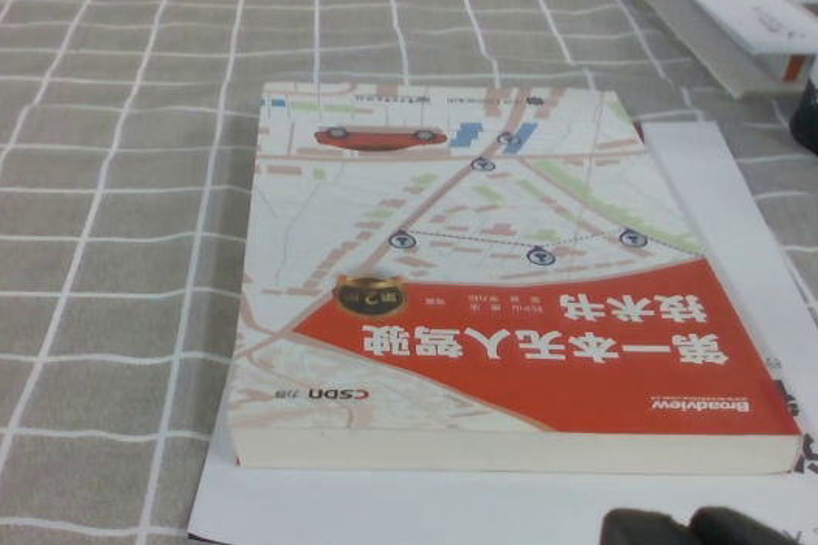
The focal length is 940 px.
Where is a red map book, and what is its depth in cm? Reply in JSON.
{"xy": [481, 289], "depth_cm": 33.4}
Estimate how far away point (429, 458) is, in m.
0.287
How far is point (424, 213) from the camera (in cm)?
37.8
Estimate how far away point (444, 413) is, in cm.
28.5
